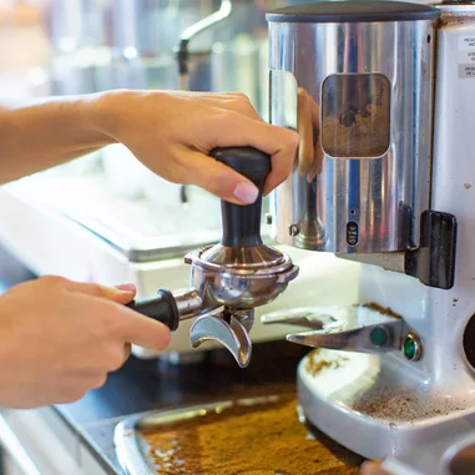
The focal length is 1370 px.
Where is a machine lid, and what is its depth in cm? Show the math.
Position in the image: (354, 11)
Opposite edges: (267, 15), (439, 11)
Apparent size = √((439 - 267)² + (15 - 11)²) = 172 px
Actual size ≈ 12.8 cm
Distance = focal length × actual size / apparent size = 1370 × 12.8 / 172 = 102.0 cm
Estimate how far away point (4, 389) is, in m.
0.888
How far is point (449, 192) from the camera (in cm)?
105.4
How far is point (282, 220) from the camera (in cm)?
108.6
